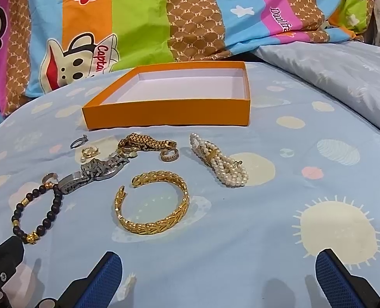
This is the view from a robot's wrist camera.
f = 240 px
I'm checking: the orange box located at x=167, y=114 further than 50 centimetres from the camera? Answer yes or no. No
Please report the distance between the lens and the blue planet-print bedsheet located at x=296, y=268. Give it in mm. About 121 millimetres
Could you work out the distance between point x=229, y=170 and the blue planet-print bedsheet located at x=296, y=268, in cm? About 9.8 centimetres
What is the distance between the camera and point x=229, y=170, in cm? About 19.8 centimetres
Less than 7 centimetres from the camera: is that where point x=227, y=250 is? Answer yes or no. No
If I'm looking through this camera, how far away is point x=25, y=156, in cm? About 27.3 centimetres
